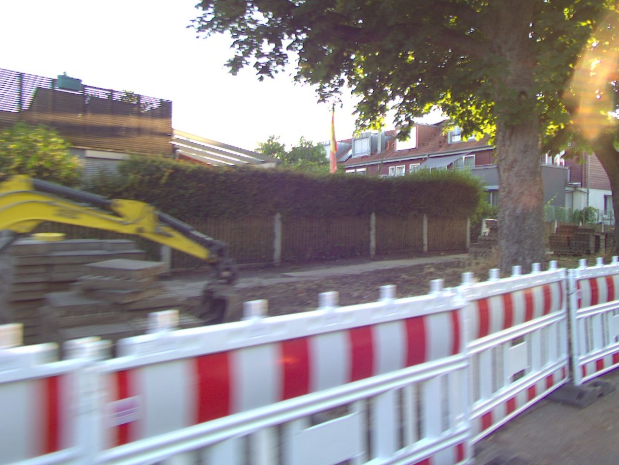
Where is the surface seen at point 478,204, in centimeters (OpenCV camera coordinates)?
(556, -90, 1658)

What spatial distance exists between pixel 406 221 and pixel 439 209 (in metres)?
1.53

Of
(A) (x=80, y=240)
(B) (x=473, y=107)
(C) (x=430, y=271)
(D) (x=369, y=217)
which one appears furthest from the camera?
(B) (x=473, y=107)

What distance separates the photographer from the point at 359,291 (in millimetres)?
7700

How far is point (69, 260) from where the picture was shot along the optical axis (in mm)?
4857

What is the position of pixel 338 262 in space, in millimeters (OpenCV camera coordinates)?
(722, 691, 12253)

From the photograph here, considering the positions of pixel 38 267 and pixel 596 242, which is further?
pixel 596 242

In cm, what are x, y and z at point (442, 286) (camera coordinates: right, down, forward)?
(210, 82, 802)

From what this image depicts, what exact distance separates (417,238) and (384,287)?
726 centimetres

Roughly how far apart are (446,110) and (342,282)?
36.2ft

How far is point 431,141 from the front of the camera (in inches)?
1503

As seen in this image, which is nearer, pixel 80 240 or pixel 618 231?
pixel 80 240

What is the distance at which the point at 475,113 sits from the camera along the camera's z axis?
14.7 meters

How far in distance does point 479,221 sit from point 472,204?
2.47 metres

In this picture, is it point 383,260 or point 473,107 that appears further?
point 473,107

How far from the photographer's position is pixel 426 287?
803 centimetres

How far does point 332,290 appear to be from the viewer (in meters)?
7.88

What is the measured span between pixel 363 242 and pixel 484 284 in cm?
542

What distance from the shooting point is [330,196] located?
1241 centimetres

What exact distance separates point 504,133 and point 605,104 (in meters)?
7.06

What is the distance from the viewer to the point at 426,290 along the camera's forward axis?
25.3 feet

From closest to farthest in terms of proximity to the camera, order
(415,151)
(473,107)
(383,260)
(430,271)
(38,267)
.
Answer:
(38,267), (430,271), (383,260), (473,107), (415,151)

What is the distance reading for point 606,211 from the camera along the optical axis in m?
25.1
